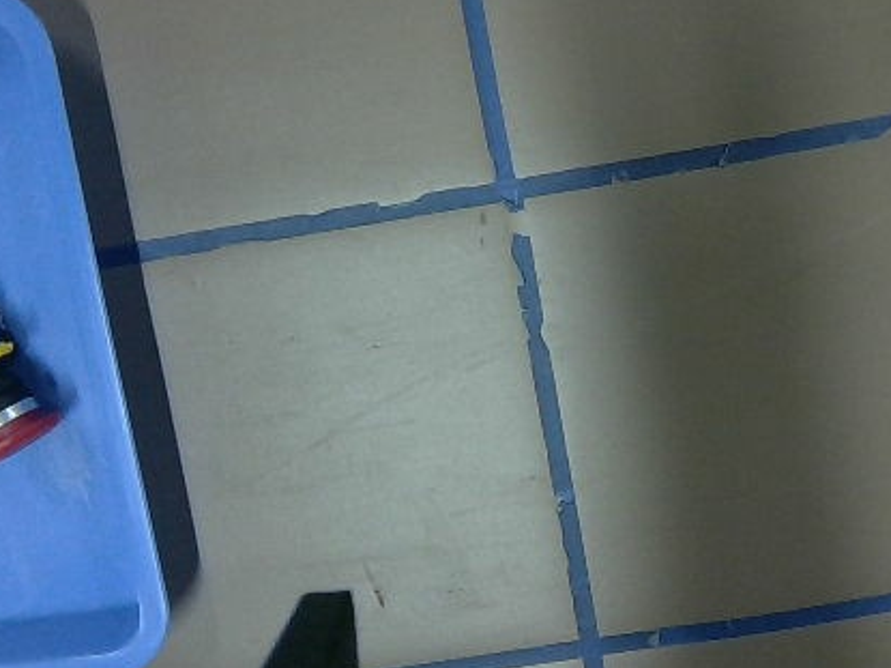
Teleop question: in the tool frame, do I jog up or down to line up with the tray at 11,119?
Go up.
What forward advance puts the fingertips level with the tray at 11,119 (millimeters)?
Looks like 318 mm.
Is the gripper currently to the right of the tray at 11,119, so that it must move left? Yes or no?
yes
